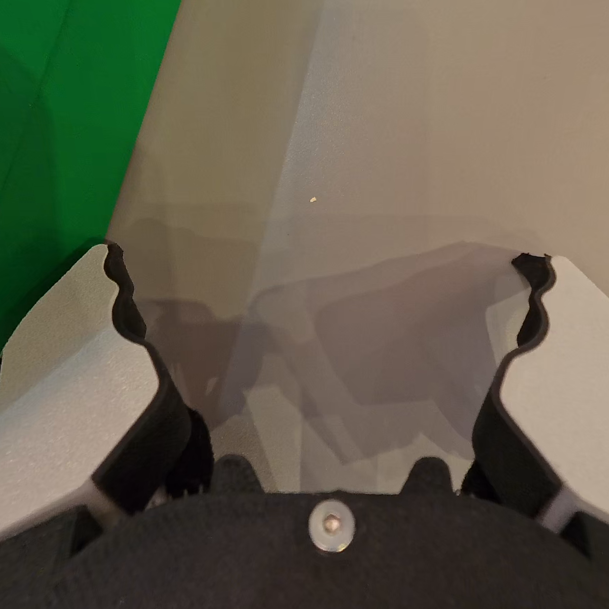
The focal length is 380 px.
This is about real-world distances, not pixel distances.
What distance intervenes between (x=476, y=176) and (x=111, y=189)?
12.9 centimetres

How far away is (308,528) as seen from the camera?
53 millimetres

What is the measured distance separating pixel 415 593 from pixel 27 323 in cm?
9.0

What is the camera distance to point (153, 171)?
0.138m

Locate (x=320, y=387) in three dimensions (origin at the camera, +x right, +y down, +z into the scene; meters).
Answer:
(0.007, 0.027, 0.134)

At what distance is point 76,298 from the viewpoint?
0.097 metres

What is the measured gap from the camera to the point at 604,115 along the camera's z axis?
127 millimetres

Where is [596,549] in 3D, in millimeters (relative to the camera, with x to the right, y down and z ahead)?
(39, 32, 52)

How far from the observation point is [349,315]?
134mm

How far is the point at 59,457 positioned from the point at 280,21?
0.151 meters

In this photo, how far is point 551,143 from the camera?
12.8 centimetres

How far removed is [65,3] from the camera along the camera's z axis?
0.291 ft

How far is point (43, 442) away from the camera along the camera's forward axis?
6.8 cm

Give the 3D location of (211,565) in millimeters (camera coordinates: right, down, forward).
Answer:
(-11, 30, 50)

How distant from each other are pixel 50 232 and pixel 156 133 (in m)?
0.053

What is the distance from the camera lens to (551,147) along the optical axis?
12.8 centimetres
